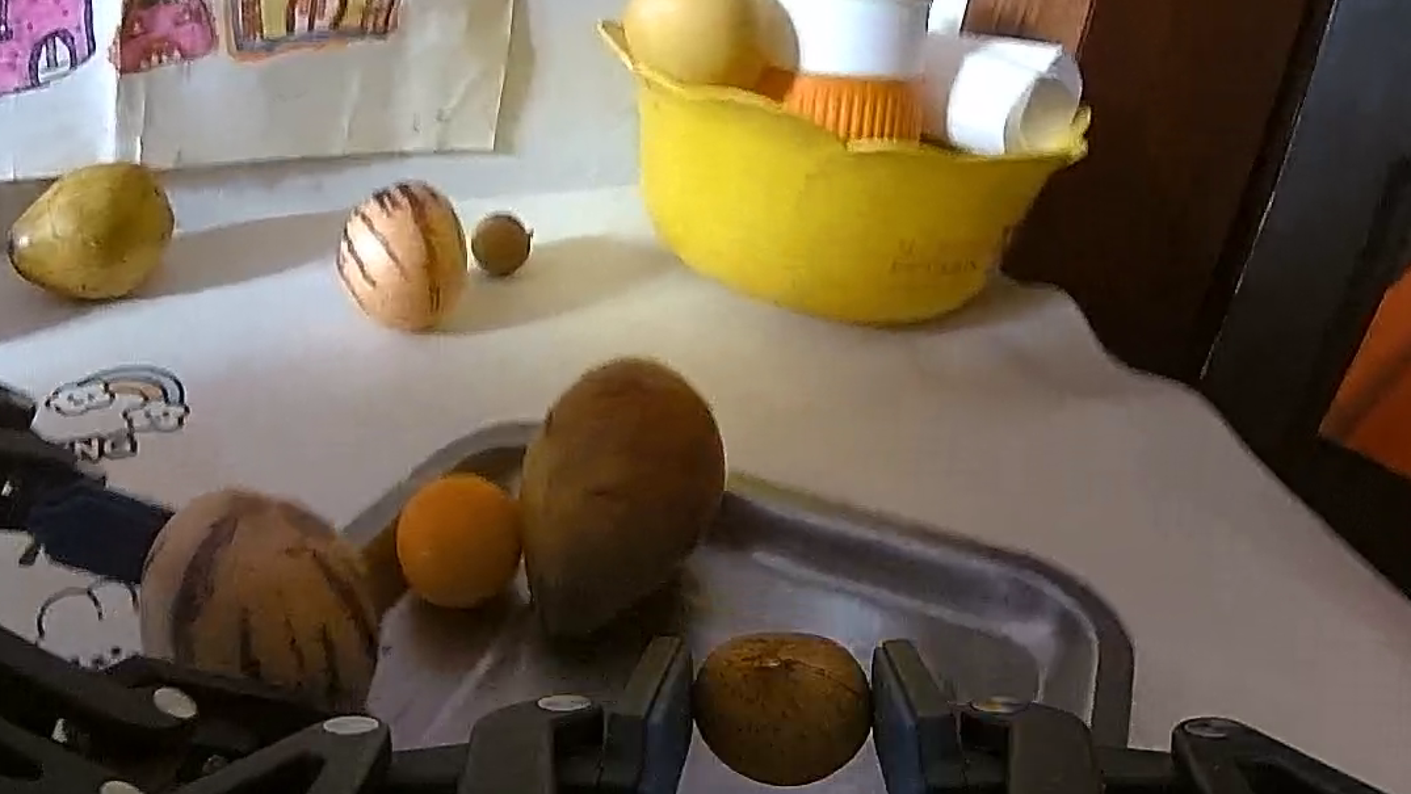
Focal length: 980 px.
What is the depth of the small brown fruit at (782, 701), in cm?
14.9
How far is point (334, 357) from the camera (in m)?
0.328
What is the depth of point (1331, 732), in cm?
26.2
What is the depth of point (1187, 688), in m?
0.270
